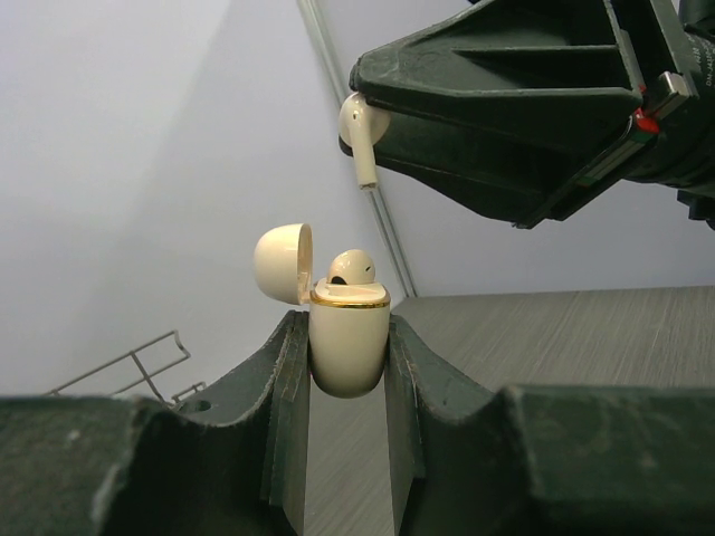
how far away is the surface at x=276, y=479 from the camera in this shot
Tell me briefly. The z-distance from the camera to the surface at x=276, y=479 is 0.074 metres.
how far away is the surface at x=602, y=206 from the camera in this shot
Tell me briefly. The z-distance from the camera to the surface at x=602, y=206 is 0.752 metres.
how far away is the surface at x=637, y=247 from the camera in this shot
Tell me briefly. The z-distance from the camera to the surface at x=637, y=247 is 0.744 metres.
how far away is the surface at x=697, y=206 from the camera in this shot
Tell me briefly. The z-distance from the camera to the surface at x=697, y=206 is 0.244 metres.
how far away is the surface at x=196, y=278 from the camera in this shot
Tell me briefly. The z-distance from the camera to the surface at x=196, y=278 is 0.757 metres.
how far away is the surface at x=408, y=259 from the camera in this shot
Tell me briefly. The z-distance from the camera to the surface at x=408, y=259 is 1.092 metres.
